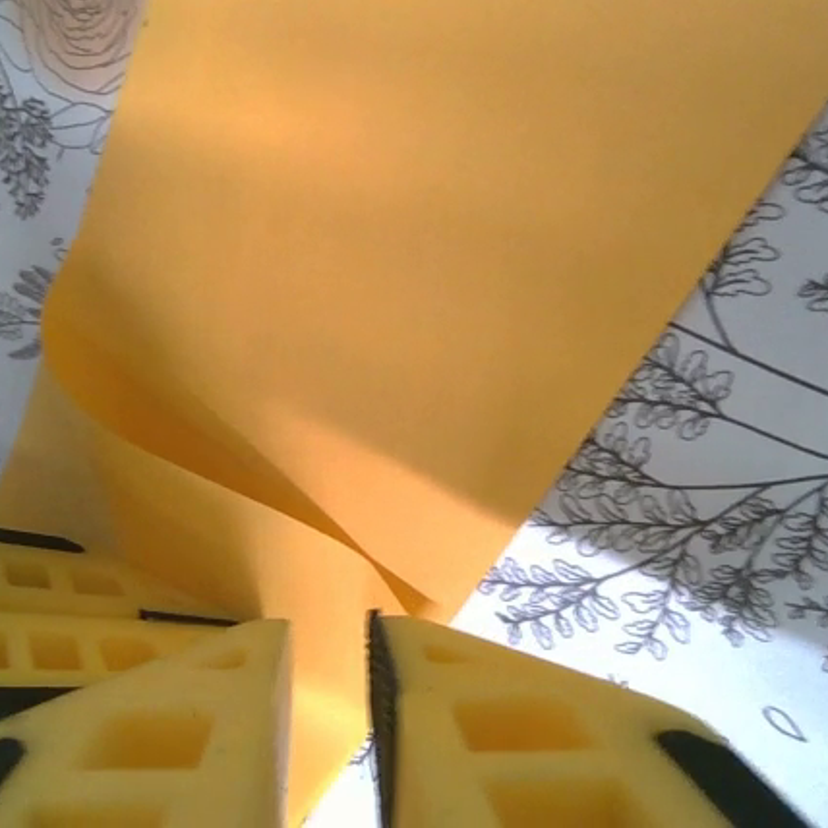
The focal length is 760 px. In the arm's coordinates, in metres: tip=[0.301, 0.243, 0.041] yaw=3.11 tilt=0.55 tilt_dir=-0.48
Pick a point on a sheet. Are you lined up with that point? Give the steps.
Sheet: at (436, 190)
Going straight down, the gripper lands at: (428, 549)
Error right in the picture ≈ 0.001 m
Error up in the picture ≈ 0.056 m
Picture right, in the arm's axes = (cos(yaw), sin(yaw)) = (cos(3.11), sin(3.11)) = (-1.000, 0.032)
Picture up, in the arm's axes = (-sin(yaw), cos(yaw)) = (-0.032, -1.000)
Move = error right * picture right + error up * picture up = 0.001 * (-1.000, 0.032) + 0.056 * (-0.032, -1.000) = (-0.003, -0.056) m
Target = tip + move = (0.301, 0.243) + (-0.003, -0.056) = (0.298, 0.187) m
Length of the move = sqrt((-0.003)^2 + (-0.056)^2) = 0.056 m
Lined up (within 0.02 m)? 0.056 >= 0.02, so no
